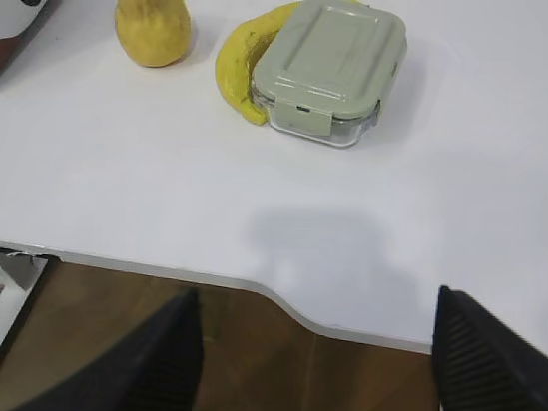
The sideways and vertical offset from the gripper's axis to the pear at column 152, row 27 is 13 cm to the left and 5 cm up.
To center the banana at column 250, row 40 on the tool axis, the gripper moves 5 cm to the left and 4 cm up.
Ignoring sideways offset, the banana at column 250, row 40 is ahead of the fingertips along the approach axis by 37 cm.
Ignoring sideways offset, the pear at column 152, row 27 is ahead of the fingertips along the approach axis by 36 cm.
